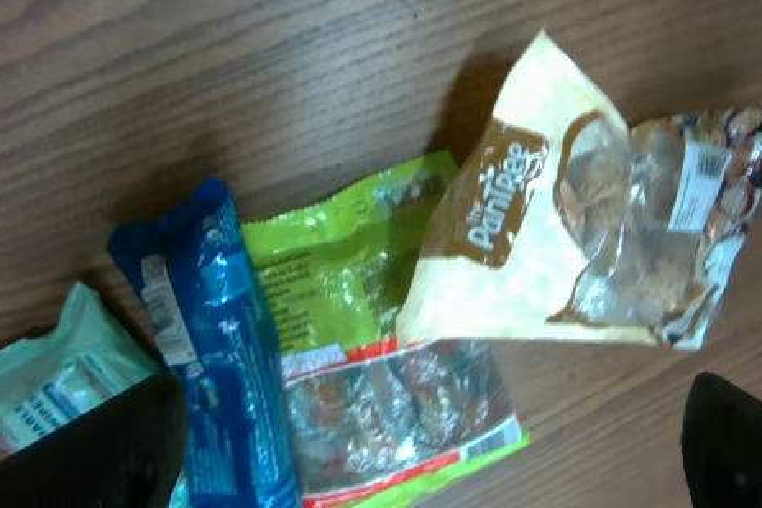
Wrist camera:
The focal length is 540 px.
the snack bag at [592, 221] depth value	28 centimetres
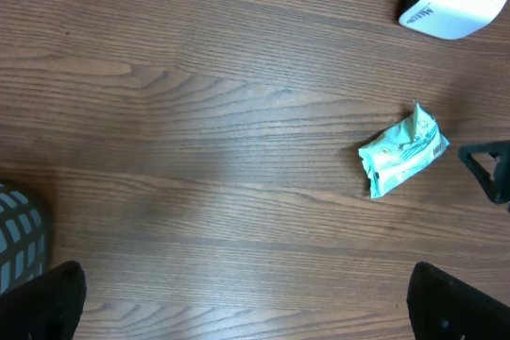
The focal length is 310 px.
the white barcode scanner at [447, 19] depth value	34 centimetres
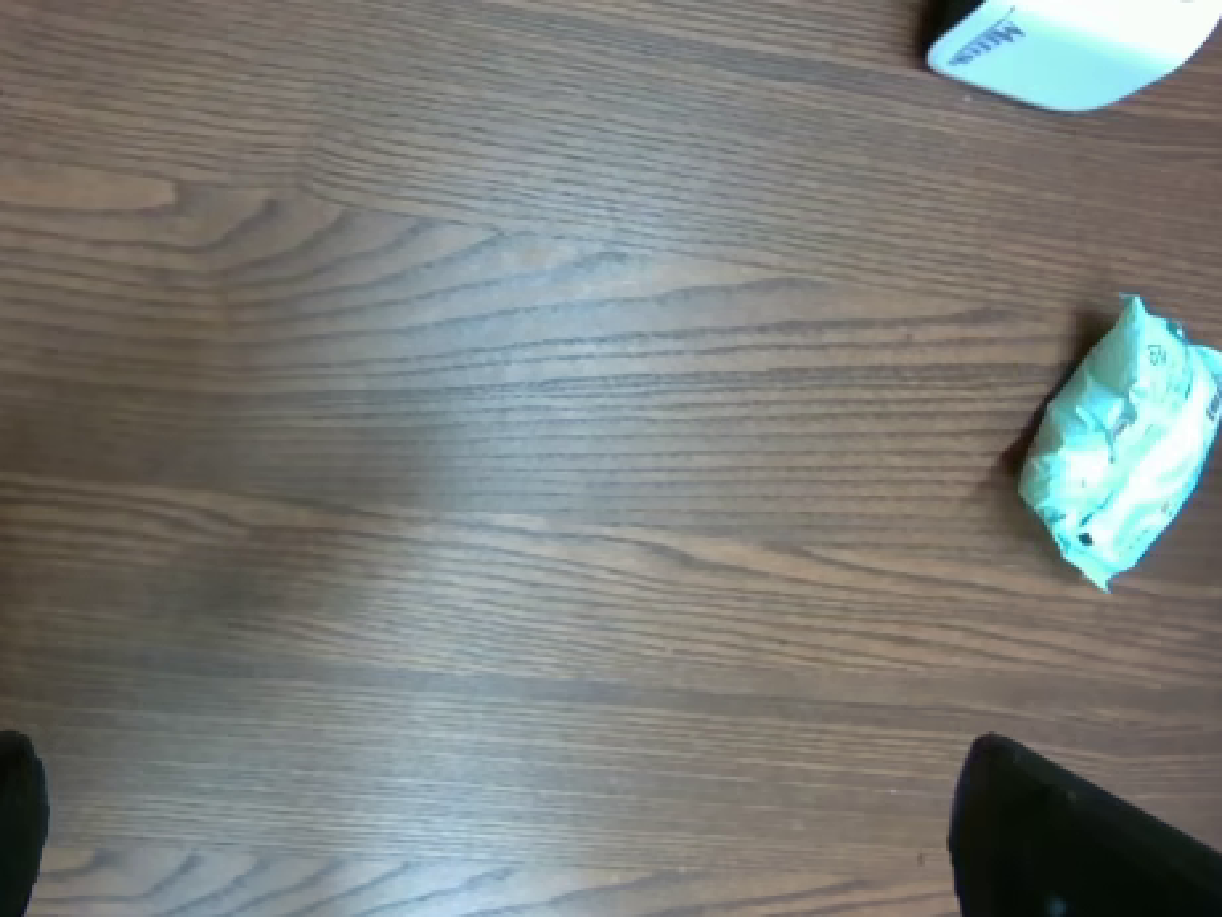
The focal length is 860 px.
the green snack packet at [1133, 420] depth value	37 centimetres
